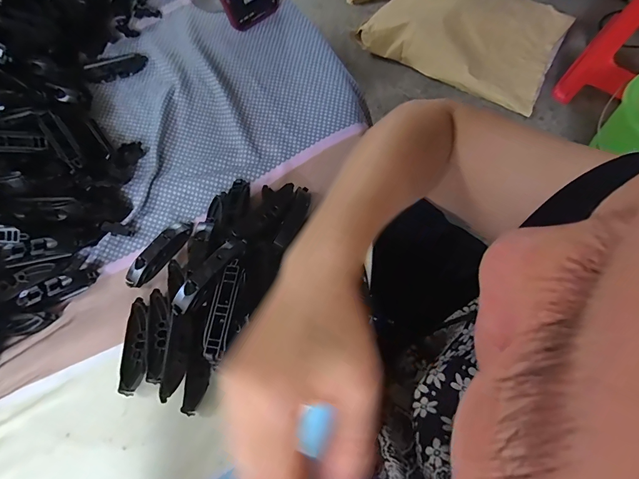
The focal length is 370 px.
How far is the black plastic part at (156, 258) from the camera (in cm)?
36.6
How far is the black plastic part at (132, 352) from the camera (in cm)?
32.9
